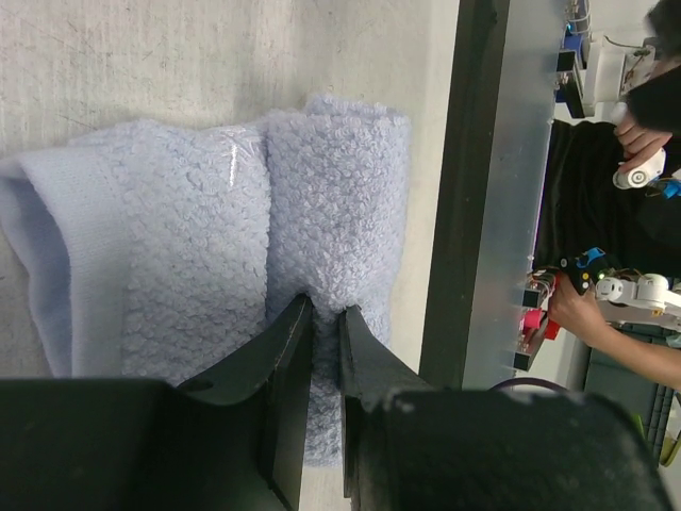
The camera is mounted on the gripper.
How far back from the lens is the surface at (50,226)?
0.090 metres

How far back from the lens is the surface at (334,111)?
0.127 metres

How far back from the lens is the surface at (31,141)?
0.090 metres

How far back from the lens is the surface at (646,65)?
0.852 metres

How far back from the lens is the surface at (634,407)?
1.889 metres

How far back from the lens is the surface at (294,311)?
0.123 metres

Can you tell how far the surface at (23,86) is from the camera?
0.088 metres

